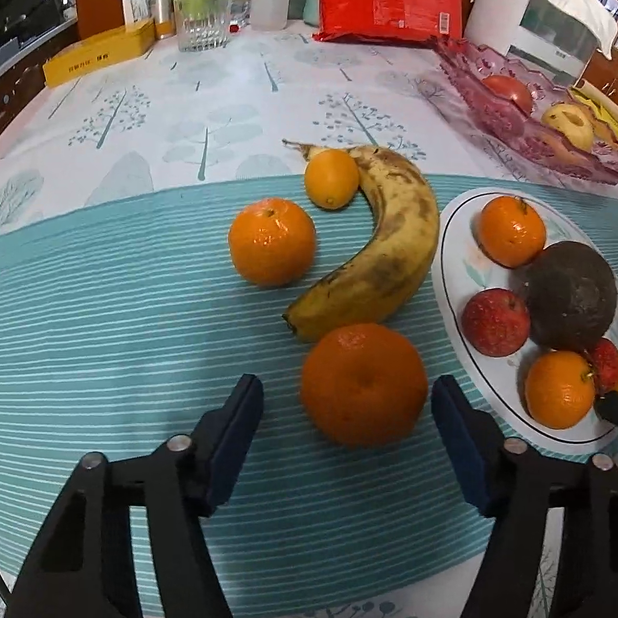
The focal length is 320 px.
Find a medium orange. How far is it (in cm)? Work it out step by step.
Position in the image: (272, 240)
Edge pixels: (264, 198), (281, 286)
Size in pixels = √((281 - 264)² + (286 - 198)²) = 90 px
Real size ≈ 3.9 cm
Distance = focal length · real size / size in pixels = 320 · 3.9 / 90 = 13.9 cm
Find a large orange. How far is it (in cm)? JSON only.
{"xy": [363, 384], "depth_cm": 9.9}
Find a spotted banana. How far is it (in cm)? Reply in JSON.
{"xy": [387, 237], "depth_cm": 14.2}
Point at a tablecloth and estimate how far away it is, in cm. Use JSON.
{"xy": [100, 363], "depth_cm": 11.7}
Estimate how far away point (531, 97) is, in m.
0.233
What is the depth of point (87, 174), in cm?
17.1
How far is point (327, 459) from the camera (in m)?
0.118
